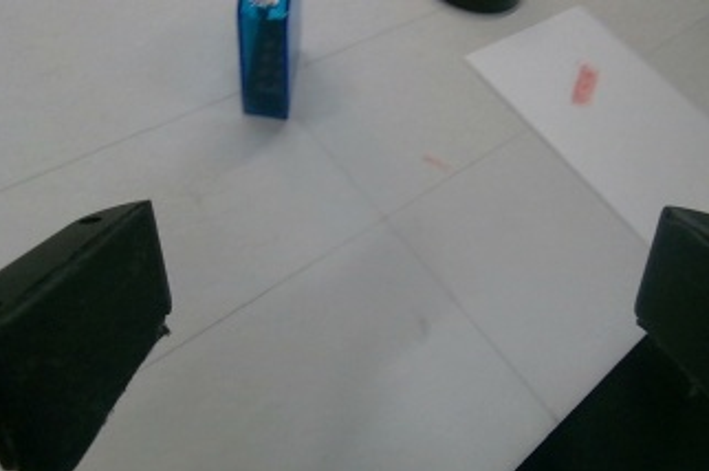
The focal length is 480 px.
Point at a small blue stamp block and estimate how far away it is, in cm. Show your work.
Location: (267, 53)
Edges: (238, 59), (289, 59)
Size in pixels = 289 - 238 = 51 px
Real size: about 2.1 cm
Depth = focal length * real size / size in pixels = 480 * 2.1 / 51 = 19.8 cm
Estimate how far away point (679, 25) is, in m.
0.31
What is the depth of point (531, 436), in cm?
17.8
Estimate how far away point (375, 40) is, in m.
0.26
